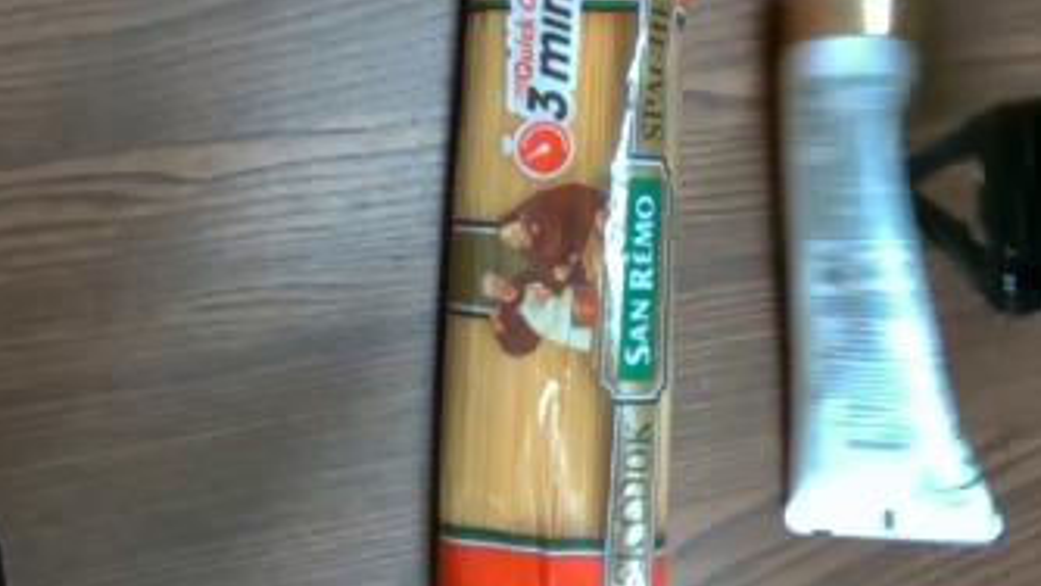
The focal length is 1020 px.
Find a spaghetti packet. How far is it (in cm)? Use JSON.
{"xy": [556, 360], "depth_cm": 33.4}
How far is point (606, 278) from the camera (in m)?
0.33
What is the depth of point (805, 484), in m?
0.38
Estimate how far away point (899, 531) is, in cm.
37.6
